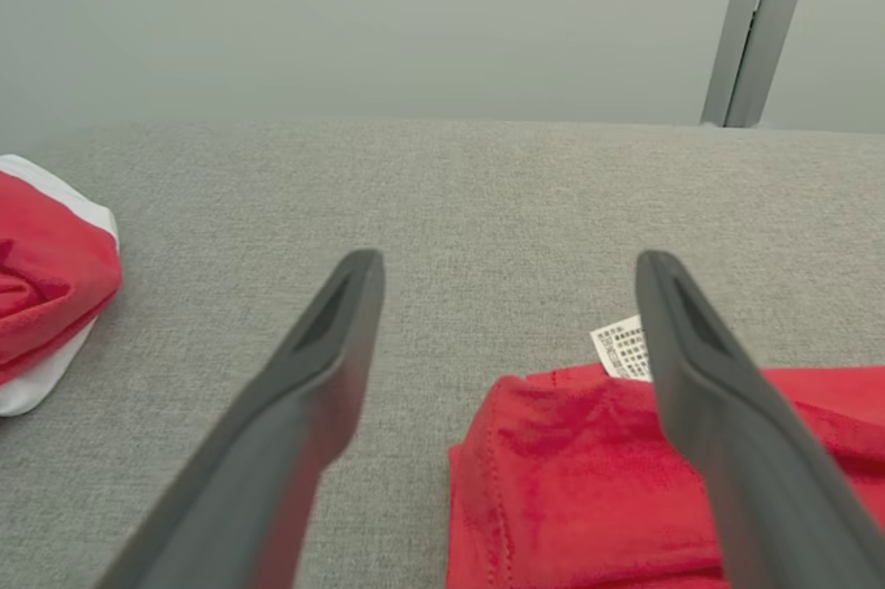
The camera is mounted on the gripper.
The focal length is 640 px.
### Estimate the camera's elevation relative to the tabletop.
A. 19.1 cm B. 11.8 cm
A

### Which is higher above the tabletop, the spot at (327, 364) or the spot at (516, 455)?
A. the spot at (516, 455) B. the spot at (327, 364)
B

